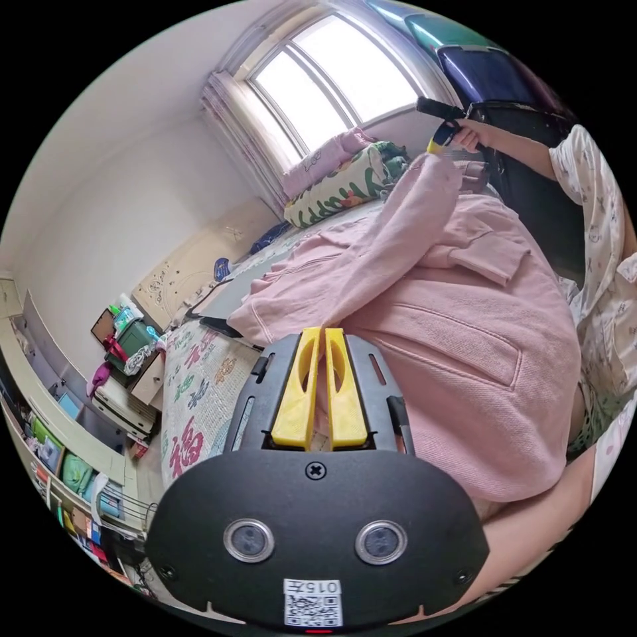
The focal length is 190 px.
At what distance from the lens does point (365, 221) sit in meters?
0.610

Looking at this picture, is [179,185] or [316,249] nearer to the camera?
[316,249]

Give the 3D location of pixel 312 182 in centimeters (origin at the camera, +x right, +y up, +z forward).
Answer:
(-7.9, 124.9, 134.7)

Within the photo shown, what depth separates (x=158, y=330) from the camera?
175.8 centimetres

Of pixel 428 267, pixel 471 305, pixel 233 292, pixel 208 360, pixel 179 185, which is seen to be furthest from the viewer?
pixel 179 185

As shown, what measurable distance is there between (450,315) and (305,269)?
0.444 m

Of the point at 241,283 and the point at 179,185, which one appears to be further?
the point at 179,185

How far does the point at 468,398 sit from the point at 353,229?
61.7cm

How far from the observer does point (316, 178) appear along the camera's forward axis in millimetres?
1290

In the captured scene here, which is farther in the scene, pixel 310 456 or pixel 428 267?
pixel 428 267

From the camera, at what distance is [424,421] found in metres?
0.135

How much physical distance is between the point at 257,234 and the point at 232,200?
0.695 meters

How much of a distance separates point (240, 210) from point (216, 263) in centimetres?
94.1

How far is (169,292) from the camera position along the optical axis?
183.3cm

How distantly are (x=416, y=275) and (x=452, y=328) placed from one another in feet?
0.365

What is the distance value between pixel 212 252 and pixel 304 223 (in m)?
1.426

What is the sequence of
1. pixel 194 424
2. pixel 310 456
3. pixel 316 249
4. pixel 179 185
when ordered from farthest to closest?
pixel 179 185
pixel 316 249
pixel 194 424
pixel 310 456

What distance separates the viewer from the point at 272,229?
2.424 metres

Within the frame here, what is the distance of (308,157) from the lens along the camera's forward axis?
121.2 centimetres

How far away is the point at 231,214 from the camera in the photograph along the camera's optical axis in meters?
2.270

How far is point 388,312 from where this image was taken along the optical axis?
208 millimetres

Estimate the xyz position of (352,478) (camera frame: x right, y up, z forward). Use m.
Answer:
(0.010, -0.047, 0.045)

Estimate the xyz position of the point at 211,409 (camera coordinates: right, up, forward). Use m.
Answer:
(-0.237, -0.182, 0.336)
